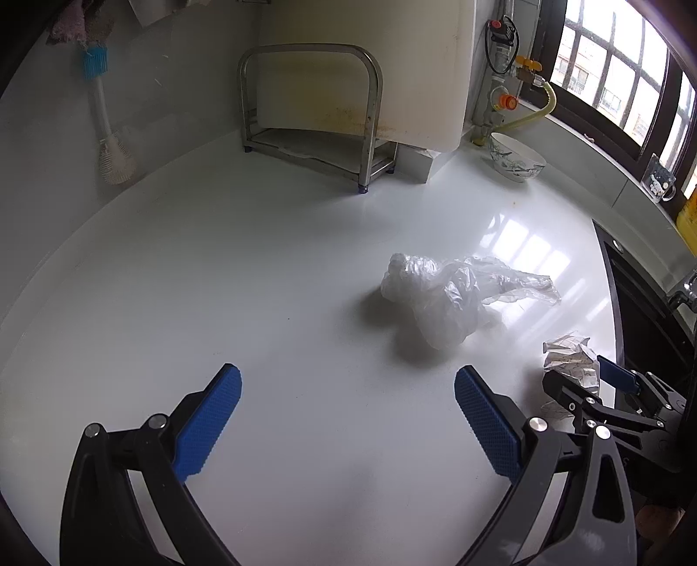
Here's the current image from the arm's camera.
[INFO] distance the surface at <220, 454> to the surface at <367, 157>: 12 in
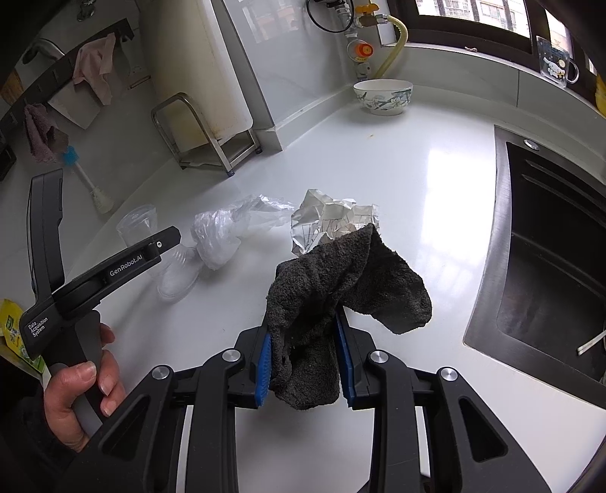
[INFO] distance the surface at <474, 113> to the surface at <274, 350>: 22 in
